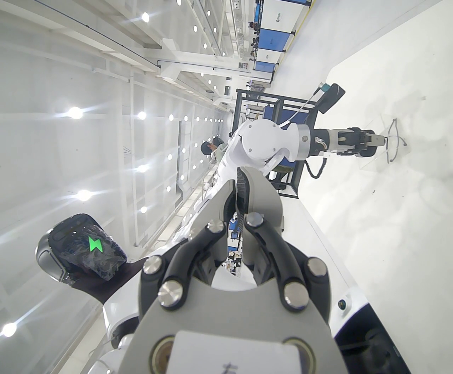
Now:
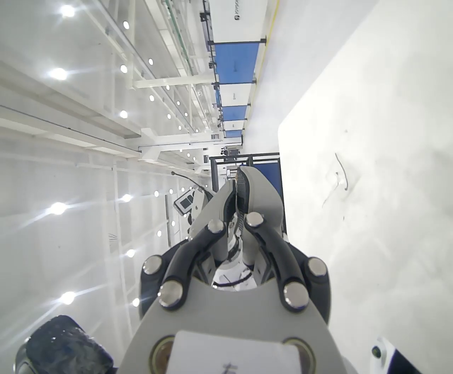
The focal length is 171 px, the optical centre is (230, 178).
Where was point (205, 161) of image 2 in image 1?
[226, 93]
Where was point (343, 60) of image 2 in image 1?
[451, 8]
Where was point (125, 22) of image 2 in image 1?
out of view
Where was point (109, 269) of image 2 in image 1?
[121, 180]
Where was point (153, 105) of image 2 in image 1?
[179, 11]
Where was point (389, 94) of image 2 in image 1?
out of view
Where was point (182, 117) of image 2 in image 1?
[210, 32]
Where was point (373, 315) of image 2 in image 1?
[363, 278]
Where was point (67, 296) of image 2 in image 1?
[83, 194]
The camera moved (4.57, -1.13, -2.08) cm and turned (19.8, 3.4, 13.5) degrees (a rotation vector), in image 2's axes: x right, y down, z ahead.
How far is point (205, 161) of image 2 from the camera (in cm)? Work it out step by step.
In image 1: (226, 93)
Lens distortion: small
Corrected for the turn = (226, 93) rotated by (-19.8, -3.4, -13.5) degrees = (205, 161)
Parallax in x = 205 - 205 = 0 px, too small to triangulate
Depth: about 612.8 cm
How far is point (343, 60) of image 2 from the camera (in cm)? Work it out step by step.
In image 1: (451, 8)
Lens distortion: too large to triangulate
Depth: about 35.6 cm
